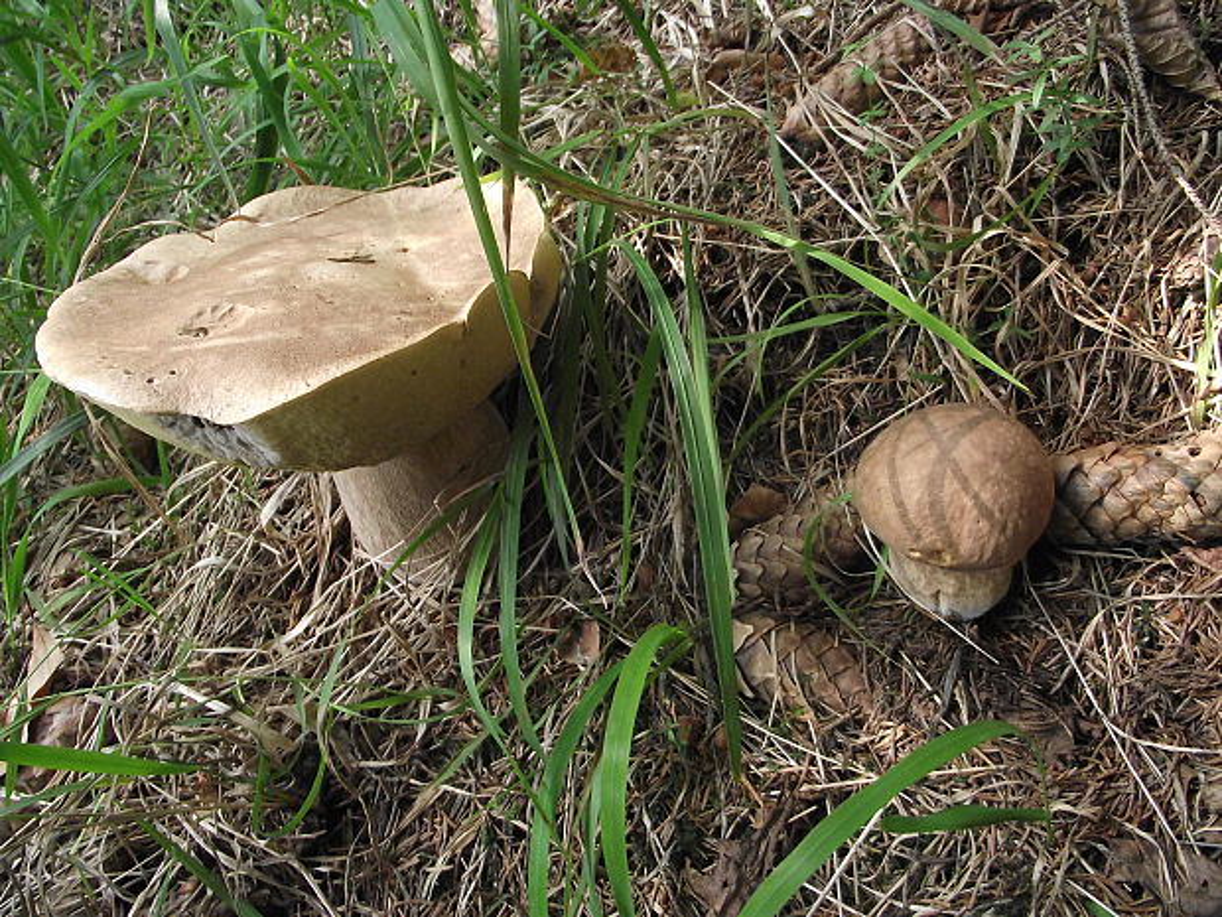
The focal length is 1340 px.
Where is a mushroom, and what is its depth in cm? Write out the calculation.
Pixel: (320, 342)
Edge pixels: (36, 342), (533, 338)
Apparent size = √((533 - 36)² + (342 - 338)²) = 497 px
Physical size ≈ 16.2 cm
Depth = focal length · physical size / apparent size = 1340 · 16.2 / 497 = 43.7 cm
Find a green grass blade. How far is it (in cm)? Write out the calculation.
Pixel: (747, 227)
Edge pixels: (491, 144), (1023, 385)
Apparent size = √((1023 - 491)² + (385 - 144)²) = 584 px
Physical size ≈ 17.8 cm
Depth = focal length · physical size / apparent size = 1340 · 17.8 / 584 = 40.8 cm
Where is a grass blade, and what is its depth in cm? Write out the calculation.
Pixel: (700, 482)
Edge pixels: (633, 249), (740, 770)
Apparent size = √((740 - 633)² + (770 - 249)²) = 532 px
Physical size ≈ 17.0 cm
Depth = focal length · physical size / apparent size = 1340 · 17.0 / 532 = 42.8 cm
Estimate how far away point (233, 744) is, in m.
0.498
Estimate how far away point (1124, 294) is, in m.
0.475
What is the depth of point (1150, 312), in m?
0.470
